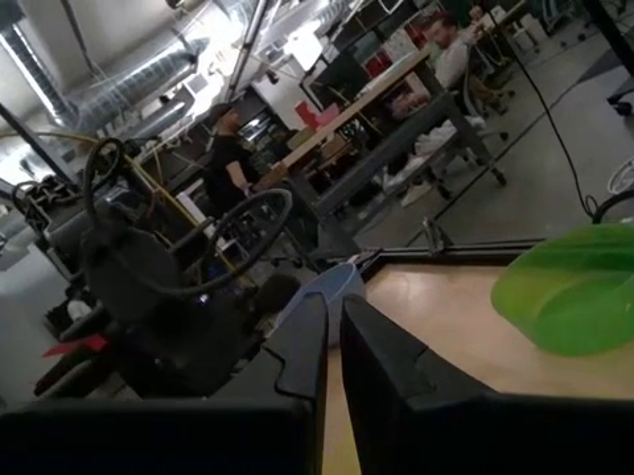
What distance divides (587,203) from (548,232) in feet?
0.664

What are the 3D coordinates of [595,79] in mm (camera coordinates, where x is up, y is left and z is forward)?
(1172, -2054, 3335)

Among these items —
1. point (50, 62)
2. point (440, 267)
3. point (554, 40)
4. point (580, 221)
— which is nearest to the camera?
point (440, 267)

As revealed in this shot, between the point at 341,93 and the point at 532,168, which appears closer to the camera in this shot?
the point at 532,168

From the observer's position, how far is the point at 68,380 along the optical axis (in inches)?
36.66

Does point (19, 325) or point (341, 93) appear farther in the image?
point (19, 325)

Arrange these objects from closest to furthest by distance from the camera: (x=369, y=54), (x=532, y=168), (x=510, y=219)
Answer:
(x=510, y=219) → (x=532, y=168) → (x=369, y=54)

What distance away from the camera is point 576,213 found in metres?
1.981

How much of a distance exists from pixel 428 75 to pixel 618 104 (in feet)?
3.453

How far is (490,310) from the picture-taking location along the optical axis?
1.491 ft

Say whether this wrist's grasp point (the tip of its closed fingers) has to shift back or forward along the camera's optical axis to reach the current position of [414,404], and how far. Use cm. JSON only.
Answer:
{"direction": "back", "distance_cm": 5.1}

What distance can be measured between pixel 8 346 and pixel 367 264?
16.562 feet

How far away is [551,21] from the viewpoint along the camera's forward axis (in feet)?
17.211

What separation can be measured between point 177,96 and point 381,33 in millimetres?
2355

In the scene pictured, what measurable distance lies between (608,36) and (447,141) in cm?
100.5

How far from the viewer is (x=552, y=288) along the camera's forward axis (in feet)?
1.326

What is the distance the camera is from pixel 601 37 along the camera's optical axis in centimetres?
417.0

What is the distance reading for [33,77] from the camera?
3071 mm

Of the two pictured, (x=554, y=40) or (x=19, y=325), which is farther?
(x=554, y=40)

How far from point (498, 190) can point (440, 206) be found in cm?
50.6

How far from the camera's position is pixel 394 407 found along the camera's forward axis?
0.208 ft

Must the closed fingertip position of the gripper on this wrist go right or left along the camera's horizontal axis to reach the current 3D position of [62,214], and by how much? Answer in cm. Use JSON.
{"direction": "left", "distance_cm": 26.6}

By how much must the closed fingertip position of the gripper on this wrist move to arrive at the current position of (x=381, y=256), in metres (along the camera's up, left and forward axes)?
(-0.015, -0.110, 0.666)

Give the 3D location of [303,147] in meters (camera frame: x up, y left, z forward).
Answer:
(0.493, 0.081, 2.347)

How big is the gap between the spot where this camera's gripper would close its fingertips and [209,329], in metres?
0.265

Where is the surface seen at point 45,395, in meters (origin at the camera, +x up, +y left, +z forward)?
(-0.367, 0.630, 0.942)

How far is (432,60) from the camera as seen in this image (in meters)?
2.855
